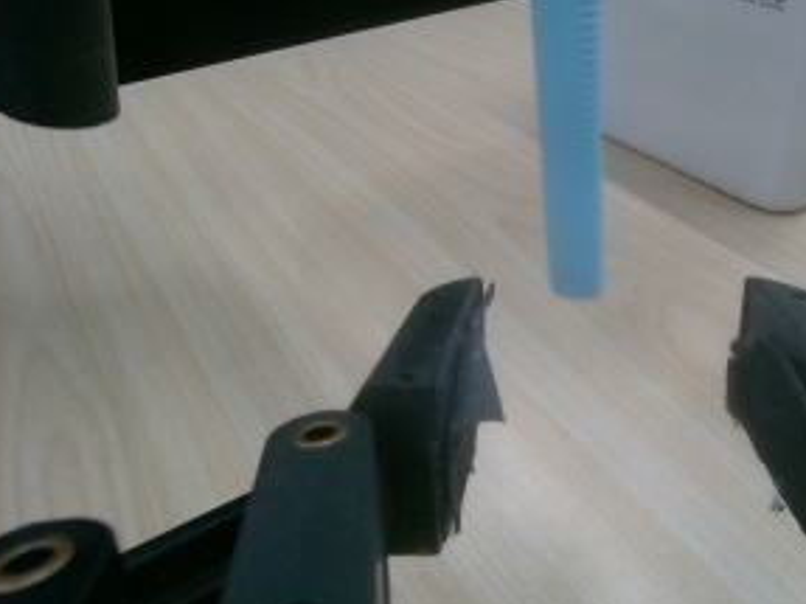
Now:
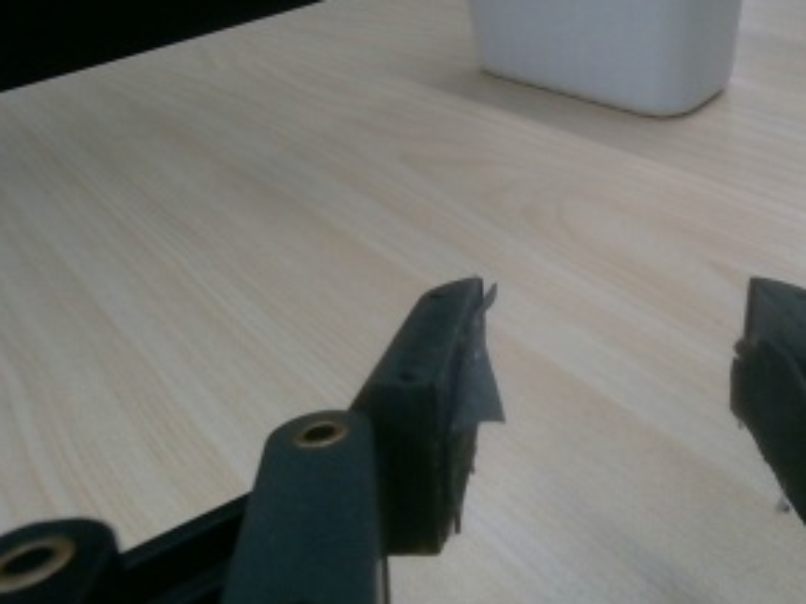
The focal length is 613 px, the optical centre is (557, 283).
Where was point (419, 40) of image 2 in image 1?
[522, 78]
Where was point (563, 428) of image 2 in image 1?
[658, 595]
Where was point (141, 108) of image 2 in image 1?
[246, 122]
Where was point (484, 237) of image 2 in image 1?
[582, 336]
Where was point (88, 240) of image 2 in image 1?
[190, 275]
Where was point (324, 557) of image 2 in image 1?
on the gripper
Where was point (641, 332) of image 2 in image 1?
[744, 486]
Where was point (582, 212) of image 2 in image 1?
[685, 320]
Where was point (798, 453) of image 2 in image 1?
on the gripper
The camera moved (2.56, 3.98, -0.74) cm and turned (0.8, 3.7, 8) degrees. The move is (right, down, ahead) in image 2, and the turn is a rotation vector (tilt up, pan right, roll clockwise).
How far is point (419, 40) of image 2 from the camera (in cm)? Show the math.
Match in image 1: (522, 78)
Lens distortion: small
Corrected for the turn = (522, 78) rotated by (-0.8, -3.7, -8) degrees = (455, 96)
Disparity in y = 96 - 40 = 56 px
Pixels from centre = 96 - 283 = -187 px
Depth = (focal length * move down - pixels from centre * move ahead) / disparity = (613 * 3.98 - (-187) * (-0.74)) / 56 = (2439.74 - 138.38) / 56 = 2301.36 / 56 = 41.1 cm
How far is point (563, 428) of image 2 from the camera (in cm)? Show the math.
Match in image 1: (658, 595)
Lens distortion: small
Corrected for the turn = (658, 595) rotated by (-0.8, -3.7, -8) degrees = (661, 588)
Disparity in y = 588 - 428 = 160 px
Pixels from centre = 588 - 283 = 305 px
Depth = (focal length * move down - pixels from centre * move ahead) / disparity = (613 * 3.98 - 305 * (-0.74)) / 160 = (2439.74 - (-225.7)) / 160 = 2665.44 / 160 = 16.7 cm
